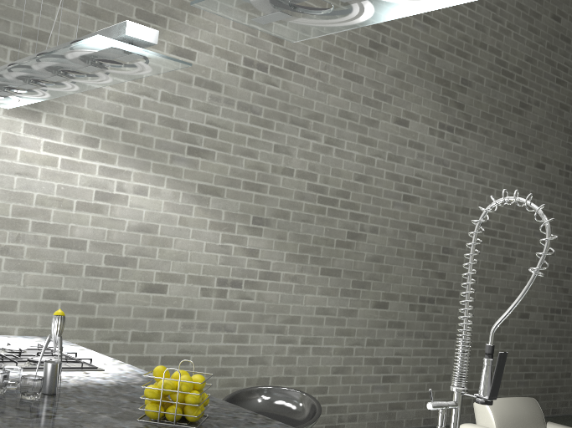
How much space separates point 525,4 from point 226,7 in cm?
752

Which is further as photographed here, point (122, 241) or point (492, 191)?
point (492, 191)

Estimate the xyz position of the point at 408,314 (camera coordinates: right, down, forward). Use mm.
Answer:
(1196, 987, 7214)

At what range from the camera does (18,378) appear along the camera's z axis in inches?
99.0

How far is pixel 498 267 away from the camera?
815 centimetres

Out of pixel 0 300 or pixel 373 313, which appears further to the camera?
pixel 373 313

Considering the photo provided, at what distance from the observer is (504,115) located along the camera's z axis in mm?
8127

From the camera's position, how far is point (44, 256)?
16.1ft

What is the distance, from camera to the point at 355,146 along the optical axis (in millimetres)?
6690

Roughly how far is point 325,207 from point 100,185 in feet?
6.91

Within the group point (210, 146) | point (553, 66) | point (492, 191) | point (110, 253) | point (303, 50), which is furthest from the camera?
point (553, 66)

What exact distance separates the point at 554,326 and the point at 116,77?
25.5 feet

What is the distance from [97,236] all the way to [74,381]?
2.47 metres

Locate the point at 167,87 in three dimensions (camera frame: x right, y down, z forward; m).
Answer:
(-0.86, -0.92, 5.45)

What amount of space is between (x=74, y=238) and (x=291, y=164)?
1980 mm

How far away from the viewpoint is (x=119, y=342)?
525 centimetres

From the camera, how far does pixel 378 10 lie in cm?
149

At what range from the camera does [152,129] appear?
539 centimetres

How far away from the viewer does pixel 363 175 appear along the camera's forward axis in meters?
6.77

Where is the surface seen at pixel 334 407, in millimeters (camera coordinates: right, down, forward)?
(437, 1742, 6615)

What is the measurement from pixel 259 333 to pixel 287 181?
1.27m

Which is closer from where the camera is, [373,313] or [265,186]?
[265,186]

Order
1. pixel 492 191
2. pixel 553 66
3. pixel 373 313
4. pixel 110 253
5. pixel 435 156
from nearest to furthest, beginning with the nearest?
1. pixel 110 253
2. pixel 373 313
3. pixel 435 156
4. pixel 492 191
5. pixel 553 66
